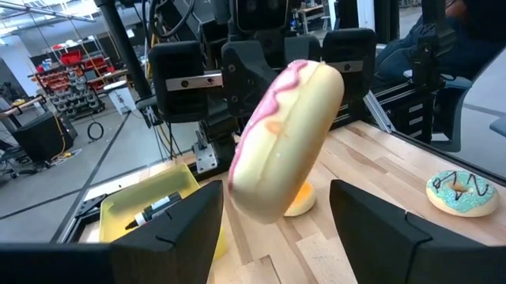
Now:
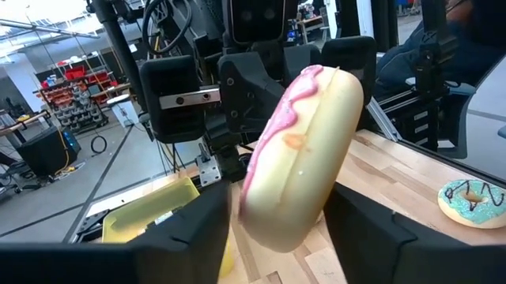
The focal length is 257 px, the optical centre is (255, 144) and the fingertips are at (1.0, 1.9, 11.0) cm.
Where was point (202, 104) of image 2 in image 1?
[206, 88]
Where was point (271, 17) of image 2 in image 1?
[275, 7]
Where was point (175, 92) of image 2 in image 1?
[181, 75]
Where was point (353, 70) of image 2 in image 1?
[351, 61]
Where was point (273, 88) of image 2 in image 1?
[269, 76]
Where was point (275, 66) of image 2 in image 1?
[275, 55]
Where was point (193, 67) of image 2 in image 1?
[198, 52]
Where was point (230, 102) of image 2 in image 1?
[231, 87]
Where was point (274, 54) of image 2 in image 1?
[276, 43]
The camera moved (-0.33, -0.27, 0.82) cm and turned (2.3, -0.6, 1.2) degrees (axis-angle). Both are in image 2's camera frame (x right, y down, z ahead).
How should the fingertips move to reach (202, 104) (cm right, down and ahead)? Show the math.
Match in image 1: (206, 88)
Lens distortion: small
With the camera's turn undone = (206, 88) rotated by (-2.3, 0.6, -1.2) degrees = (208, 100)
Parallax in x = 208 − 202 = 6 px, too small to triangulate
Depth ≈ 20.1 cm
Right of the camera = (x − centre x) × depth / focal length = (202 − 255) × 20.1 / 257 = -4.1 cm
Down from the camera = (y − centre y) × depth / focal length = (104 − 144) × 20.1 / 257 = -3.1 cm
Offset = (right, down, depth) − fingertips = (-4.1, -3.1, 20.1) − (1.0, 1.9, 11.0) = (-5.1, -5.0, 9.1) cm
Would closing now pinch that exact spot? no
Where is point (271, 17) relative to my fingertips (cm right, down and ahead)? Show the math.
Match in image 1: (275, 7)
Lens distortion: small
With the camera's turn undone = (275, 7) rotated by (-2.3, 0.6, -1.2) degrees = (275, 19)
Parallax in x = 275 − 271 = 4 px, too small to triangulate
Depth ≈ 20.2 cm
Right of the camera = (x − centre x) × depth / focal length = (271 − 255) × 20.2 / 257 = 1.3 cm
Down from the camera = (y − centre y) × depth / focal length = (17 − 144) × 20.2 / 257 = -10.0 cm
Offset = (right, down, depth) − fingertips = (1.3, -10.0, 20.2) − (1.0, 1.9, 11.0) = (0.3, -11.9, 9.2) cm
Would closing now pinch that exact spot? no
